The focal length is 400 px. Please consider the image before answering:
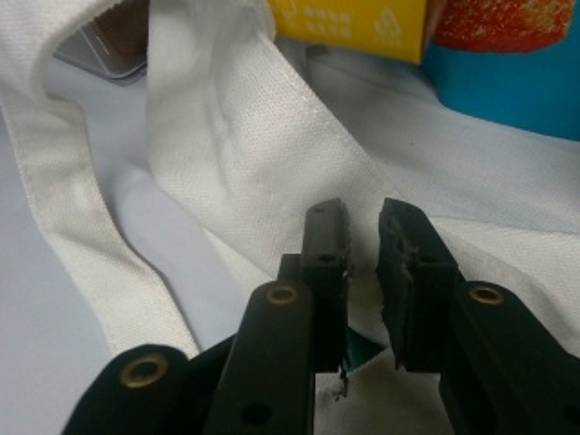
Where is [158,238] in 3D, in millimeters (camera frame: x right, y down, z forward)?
(-50, 8, 155)

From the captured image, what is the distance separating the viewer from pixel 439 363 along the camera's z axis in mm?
73

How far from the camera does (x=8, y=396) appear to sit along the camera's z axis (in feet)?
0.424

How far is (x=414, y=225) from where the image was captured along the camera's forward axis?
81 mm

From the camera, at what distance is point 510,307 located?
6.3 cm

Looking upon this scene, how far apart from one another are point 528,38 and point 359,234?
0.093 m

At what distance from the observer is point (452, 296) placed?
0.068 meters

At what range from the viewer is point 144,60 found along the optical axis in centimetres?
21.9

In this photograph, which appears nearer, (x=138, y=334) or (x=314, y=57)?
(x=138, y=334)

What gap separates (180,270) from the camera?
14.4 centimetres

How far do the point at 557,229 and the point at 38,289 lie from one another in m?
0.184

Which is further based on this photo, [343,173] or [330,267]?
[343,173]

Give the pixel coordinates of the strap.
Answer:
[238,136]

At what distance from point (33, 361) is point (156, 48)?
4.26 inches

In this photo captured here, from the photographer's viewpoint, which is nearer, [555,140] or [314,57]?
[555,140]

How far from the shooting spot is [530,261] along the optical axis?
9.3cm

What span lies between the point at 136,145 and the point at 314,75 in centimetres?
9.1

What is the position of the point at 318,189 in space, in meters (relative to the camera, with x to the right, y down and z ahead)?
(0.007, -0.007, 0.101)
